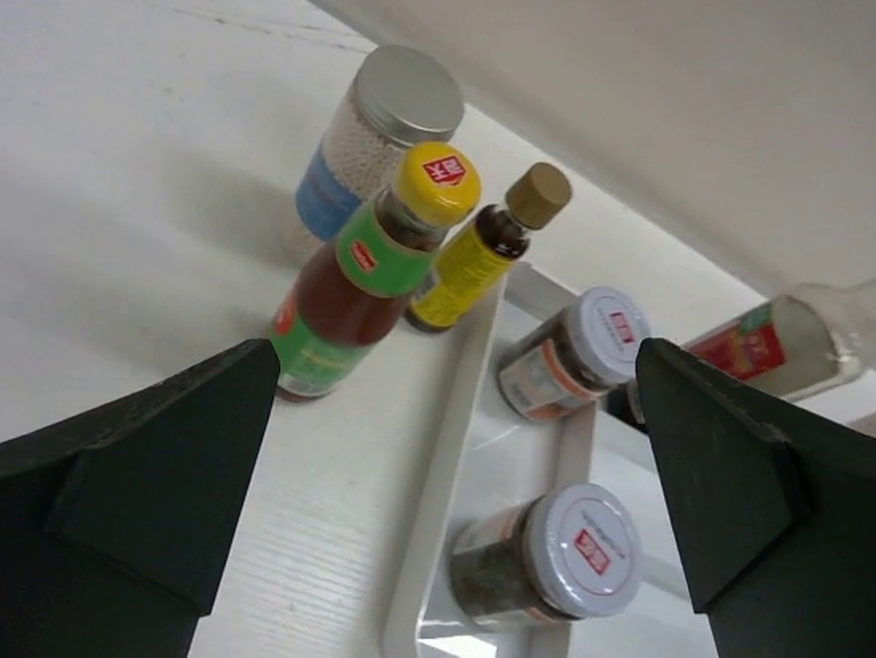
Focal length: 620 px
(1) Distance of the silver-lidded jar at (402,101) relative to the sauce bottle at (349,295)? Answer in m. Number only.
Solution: 0.102
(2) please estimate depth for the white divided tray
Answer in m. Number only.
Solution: 0.409
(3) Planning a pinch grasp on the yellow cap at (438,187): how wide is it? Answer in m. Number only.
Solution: 0.032
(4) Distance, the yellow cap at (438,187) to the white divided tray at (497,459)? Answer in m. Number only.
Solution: 0.237
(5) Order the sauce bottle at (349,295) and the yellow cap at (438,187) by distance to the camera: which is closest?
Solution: yellow cap
